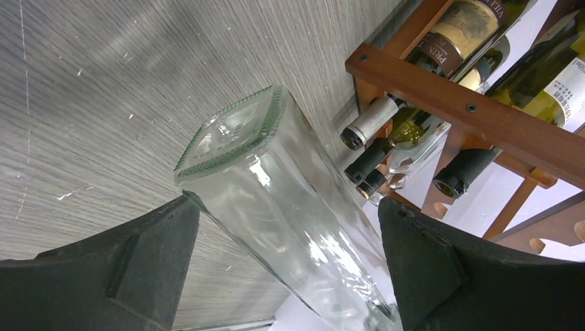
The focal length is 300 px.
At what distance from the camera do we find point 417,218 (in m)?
0.109

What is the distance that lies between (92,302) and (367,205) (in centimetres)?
69.2

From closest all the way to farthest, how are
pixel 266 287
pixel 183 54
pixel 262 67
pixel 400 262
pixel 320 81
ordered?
pixel 400 262, pixel 183 54, pixel 262 67, pixel 320 81, pixel 266 287

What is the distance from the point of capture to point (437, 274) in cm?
8.8

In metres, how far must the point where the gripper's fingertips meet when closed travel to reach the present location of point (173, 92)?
0.098

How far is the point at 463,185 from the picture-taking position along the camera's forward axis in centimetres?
27.7

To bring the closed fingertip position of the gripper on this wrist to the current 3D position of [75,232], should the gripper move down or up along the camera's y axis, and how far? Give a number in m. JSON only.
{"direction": "down", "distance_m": 0.023}

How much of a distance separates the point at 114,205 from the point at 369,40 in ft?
0.906

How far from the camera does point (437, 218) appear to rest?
516 millimetres

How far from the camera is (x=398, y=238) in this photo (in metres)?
0.121

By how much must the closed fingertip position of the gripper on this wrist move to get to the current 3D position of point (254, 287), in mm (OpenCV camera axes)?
(-57, 172, 321)

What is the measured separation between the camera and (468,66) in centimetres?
33.7

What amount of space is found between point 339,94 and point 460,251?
0.271 m

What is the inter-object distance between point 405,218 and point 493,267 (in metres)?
0.050

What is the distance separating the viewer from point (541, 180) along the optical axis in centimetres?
56.8

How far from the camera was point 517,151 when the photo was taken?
226mm

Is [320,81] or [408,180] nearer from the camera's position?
[320,81]

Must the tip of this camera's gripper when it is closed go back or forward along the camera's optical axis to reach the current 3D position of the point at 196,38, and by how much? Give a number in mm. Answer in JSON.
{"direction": "forward", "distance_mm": 20}

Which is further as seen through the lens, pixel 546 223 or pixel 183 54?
pixel 546 223

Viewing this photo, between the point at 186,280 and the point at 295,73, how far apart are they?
23.4 centimetres

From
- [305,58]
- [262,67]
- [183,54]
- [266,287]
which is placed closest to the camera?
[183,54]

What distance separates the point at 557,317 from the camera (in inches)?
2.03

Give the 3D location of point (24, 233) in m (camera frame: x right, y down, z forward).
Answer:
(-0.145, 0.036, 0.160)

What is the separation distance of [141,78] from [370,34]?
0.766 ft

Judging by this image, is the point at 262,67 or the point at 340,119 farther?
the point at 340,119

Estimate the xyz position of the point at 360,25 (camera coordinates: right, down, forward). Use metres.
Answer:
(0.065, -0.136, 0.284)

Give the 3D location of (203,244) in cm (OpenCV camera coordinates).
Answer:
(-8.8, 7.7, 29.6)
